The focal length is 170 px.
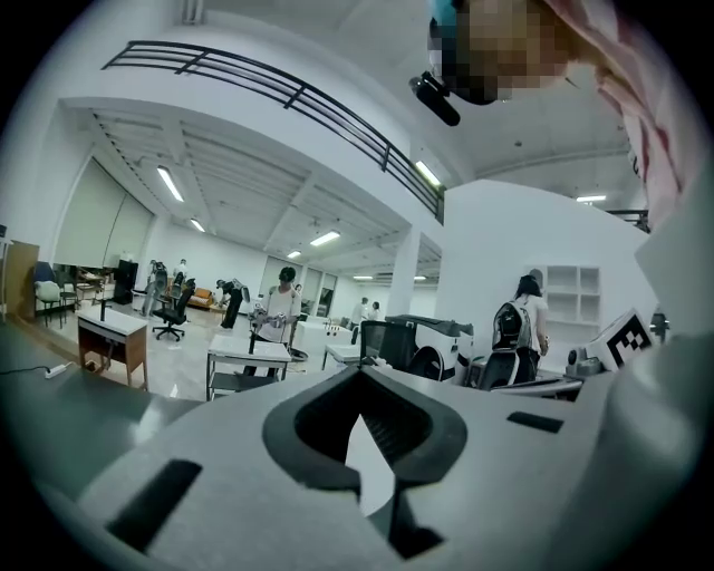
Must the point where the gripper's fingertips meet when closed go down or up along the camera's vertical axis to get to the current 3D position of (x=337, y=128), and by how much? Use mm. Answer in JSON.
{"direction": "up", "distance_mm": 2127}

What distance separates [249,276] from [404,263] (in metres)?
4.579

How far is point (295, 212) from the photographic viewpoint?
3.078 meters

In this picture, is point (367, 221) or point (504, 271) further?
point (367, 221)

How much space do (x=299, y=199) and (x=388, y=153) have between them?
1581 mm

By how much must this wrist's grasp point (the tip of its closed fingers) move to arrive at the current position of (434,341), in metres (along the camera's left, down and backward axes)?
(-0.624, 0.421, -1.151)

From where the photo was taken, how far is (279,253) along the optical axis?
5.126 metres

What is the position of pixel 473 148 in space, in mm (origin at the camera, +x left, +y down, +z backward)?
(-3274, -3814, -3374)

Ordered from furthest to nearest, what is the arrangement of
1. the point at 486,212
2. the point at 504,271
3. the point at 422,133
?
1. the point at 422,133
2. the point at 486,212
3. the point at 504,271

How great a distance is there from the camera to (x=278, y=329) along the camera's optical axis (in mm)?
1771

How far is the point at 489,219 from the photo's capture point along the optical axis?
2201mm

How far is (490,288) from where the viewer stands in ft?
6.563

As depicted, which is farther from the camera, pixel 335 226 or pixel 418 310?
pixel 418 310

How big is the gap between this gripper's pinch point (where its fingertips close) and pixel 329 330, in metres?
4.430

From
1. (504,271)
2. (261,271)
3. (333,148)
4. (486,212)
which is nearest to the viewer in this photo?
(333,148)

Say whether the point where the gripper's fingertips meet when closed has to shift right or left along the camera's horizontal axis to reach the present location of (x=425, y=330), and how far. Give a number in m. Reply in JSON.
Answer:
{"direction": "right", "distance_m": 0.572}

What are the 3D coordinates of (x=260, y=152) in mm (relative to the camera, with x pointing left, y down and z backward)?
(1186, -1622, -1572)

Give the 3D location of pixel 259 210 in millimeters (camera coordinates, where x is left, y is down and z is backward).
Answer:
(2085, -1579, -3115)

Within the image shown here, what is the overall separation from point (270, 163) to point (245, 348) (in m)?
2.218

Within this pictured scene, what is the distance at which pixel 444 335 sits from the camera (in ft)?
4.159

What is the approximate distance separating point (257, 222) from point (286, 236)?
89.6 centimetres

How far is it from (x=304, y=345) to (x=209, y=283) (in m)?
3.398

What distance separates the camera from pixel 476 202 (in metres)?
2.428

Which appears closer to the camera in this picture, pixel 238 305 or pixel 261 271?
pixel 238 305

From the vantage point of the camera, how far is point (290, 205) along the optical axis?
8.152ft

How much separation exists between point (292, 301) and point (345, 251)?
2.771m

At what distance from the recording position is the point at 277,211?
10.182ft
